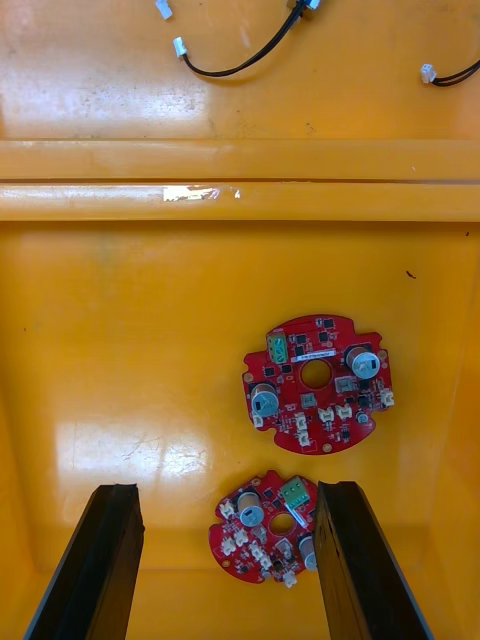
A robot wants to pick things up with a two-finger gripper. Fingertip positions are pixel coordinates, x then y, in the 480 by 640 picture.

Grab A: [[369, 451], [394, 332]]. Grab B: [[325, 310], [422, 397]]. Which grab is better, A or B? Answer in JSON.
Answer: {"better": "B", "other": "slips"}

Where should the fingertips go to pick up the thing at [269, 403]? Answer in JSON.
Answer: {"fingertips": [[348, 451], [370, 331]]}

